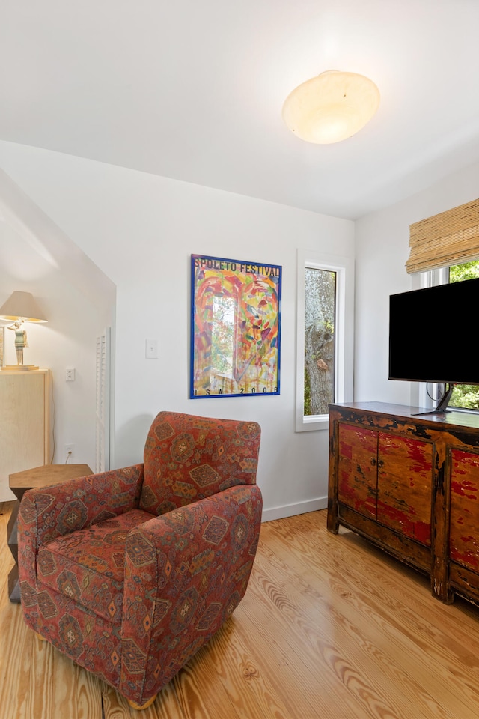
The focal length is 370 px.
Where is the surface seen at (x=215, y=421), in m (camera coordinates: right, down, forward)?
(-0.12, 0.32, 1.92)

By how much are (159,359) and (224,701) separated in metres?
1.73

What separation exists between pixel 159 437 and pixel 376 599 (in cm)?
139

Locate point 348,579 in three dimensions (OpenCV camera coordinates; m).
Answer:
(0.60, 1.22, 2.06)

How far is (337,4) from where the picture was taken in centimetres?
125

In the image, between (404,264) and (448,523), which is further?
(404,264)

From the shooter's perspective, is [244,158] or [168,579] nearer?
[168,579]

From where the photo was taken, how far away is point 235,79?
62.1 inches

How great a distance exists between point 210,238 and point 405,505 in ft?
6.85

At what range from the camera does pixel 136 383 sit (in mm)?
2379

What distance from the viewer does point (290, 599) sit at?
187cm

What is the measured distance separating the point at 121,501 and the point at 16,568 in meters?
0.68

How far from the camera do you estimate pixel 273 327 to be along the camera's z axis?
9.27ft

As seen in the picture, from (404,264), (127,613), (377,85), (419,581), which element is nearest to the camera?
(127,613)

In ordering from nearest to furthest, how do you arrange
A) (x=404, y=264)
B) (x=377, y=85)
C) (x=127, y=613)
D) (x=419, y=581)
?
(x=127, y=613)
(x=377, y=85)
(x=419, y=581)
(x=404, y=264)

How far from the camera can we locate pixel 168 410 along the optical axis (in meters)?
2.49

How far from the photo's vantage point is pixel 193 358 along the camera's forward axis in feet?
8.32

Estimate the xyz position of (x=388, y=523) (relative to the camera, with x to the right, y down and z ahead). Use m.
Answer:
(0.87, 0.96, 2.17)

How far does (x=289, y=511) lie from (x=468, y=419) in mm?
1483

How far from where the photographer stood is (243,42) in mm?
1394

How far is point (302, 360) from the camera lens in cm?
296

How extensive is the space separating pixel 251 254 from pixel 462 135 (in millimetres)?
1404
